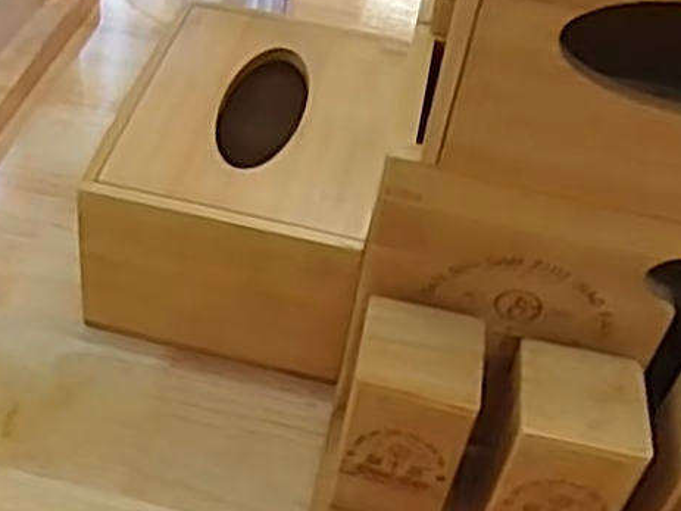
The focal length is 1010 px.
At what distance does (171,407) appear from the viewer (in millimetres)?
435

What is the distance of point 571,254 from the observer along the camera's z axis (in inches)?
14.39

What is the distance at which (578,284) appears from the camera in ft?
1.229

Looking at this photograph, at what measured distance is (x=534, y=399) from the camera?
1.184 feet

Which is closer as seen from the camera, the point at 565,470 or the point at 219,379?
the point at 565,470

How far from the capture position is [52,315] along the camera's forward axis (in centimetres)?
46.2

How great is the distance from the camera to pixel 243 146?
43.7cm

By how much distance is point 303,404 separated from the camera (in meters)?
0.452

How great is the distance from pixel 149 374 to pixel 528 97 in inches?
8.54

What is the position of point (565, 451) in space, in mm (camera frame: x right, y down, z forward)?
(74, 65, 357)

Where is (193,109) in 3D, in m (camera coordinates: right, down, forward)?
(-0.067, -0.066, 0.450)

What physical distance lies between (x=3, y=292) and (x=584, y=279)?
0.263m

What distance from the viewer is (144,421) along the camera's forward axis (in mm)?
428

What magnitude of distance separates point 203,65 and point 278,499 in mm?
202

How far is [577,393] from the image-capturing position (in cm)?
36.5

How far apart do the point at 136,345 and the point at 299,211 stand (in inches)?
4.18

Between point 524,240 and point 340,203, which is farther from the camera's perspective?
point 340,203

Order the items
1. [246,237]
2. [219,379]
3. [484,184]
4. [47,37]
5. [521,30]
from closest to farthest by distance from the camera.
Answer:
[521,30]
[484,184]
[246,237]
[219,379]
[47,37]

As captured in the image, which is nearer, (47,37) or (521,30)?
(521,30)

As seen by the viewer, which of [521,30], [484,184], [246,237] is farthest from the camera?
[246,237]

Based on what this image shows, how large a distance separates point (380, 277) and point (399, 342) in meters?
0.027

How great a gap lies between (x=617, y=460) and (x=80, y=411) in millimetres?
215

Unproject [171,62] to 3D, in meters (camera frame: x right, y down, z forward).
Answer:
(-0.081, -0.092, 0.474)
